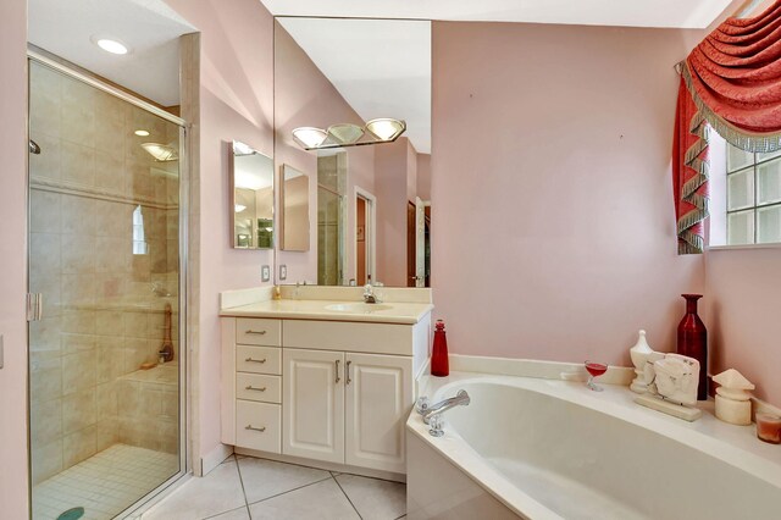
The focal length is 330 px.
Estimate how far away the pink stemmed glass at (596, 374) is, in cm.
177.5
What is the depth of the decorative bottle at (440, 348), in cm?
195.4
